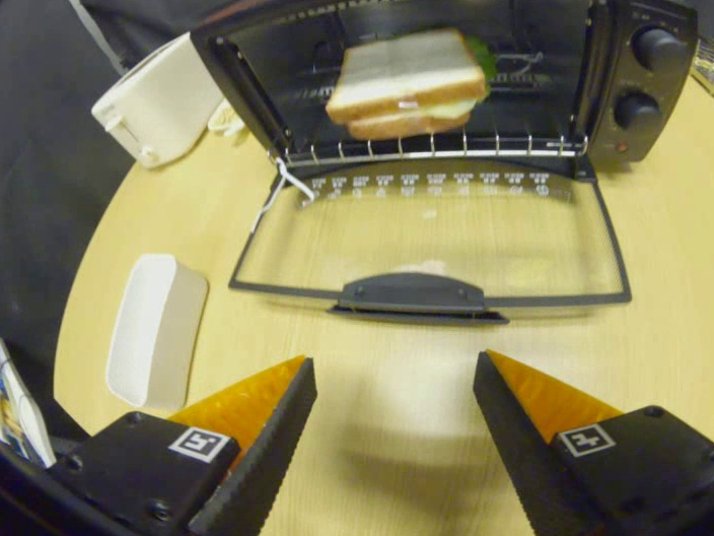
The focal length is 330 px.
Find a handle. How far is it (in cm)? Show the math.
Pixel: (414, 294)
Opposite edges: (341, 293), (483, 301)
Apparent span = sqrt((483 - 341)**2 + (301 - 293)**2) = 142 px
True span ~ 8.3 cm
Depth = focal length * true span / apparent span = 330 * 8.3 / 142 = 19.3 cm
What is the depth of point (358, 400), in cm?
18.7
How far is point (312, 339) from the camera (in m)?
0.221
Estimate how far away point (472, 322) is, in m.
0.189
